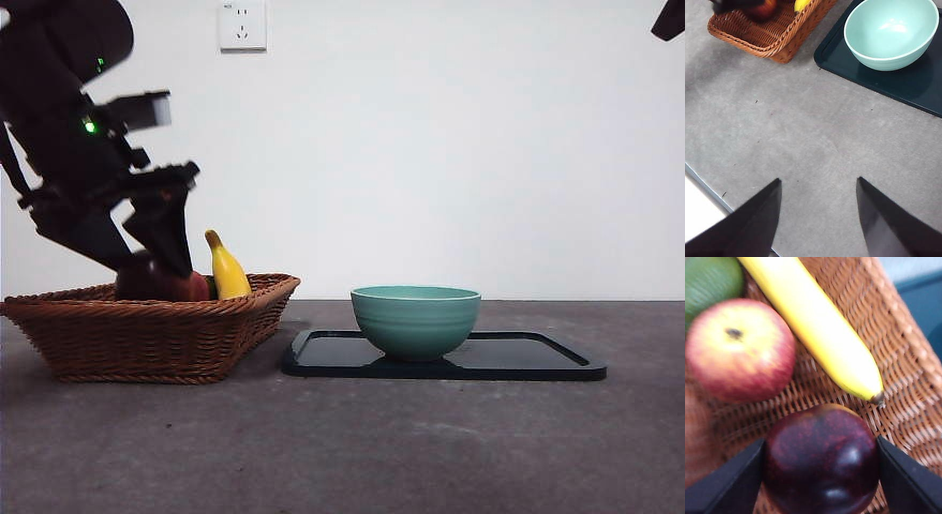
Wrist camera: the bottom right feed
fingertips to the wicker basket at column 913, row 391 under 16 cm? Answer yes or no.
yes
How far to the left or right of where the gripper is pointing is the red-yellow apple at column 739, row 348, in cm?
left: 4.9 cm
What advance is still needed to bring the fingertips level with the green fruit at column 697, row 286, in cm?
8.4 cm
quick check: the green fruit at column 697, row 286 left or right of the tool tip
left
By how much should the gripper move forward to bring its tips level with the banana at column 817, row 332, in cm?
8.0 cm
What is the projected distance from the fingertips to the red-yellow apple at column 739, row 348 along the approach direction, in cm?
3.8 cm
